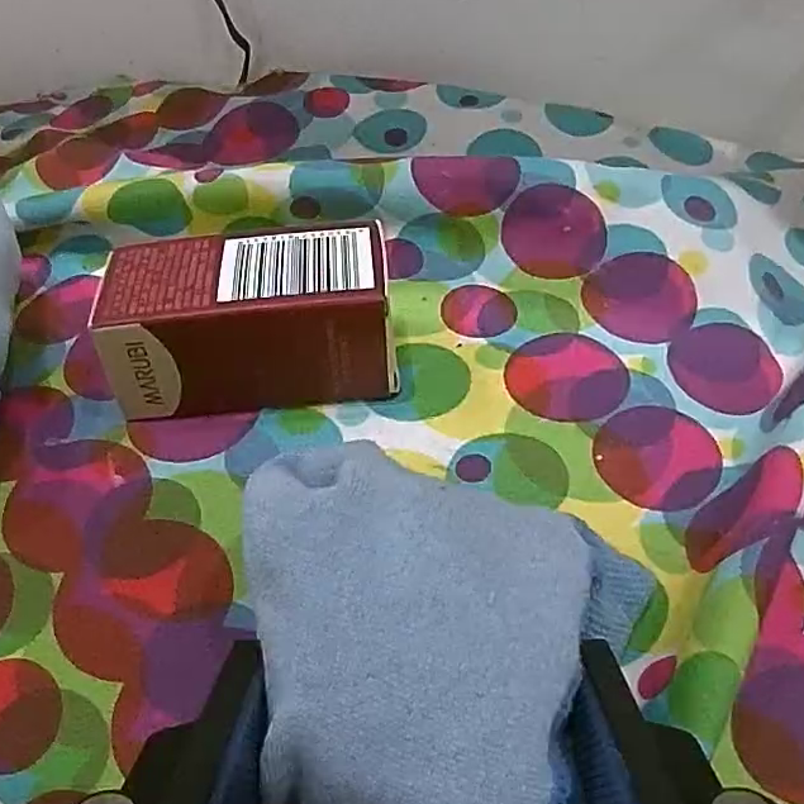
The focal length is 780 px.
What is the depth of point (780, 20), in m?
0.21
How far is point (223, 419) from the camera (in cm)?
16.7
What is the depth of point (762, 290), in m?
0.19
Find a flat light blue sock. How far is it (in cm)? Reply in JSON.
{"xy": [418, 660], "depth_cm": 9.5}
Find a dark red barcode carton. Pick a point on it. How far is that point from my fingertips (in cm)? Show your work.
Where the fingertips would meet: at (422, 682), depth: about 12.9 cm
Dark red barcode carton: at (244, 331), depth: about 15.1 cm
Ahead = object depth - fingertip depth = 15.1 - 12.9 = 2.2 cm
Right of the fingertips: about -3.5 cm
Down from the fingertips: about -6.3 cm
Straight-line distance = sqrt(ahead^2 + right^2 + down^2) = sqrt(2.2^2 + (-3.5)^2 + (-6.3)^2) = 7.5 cm
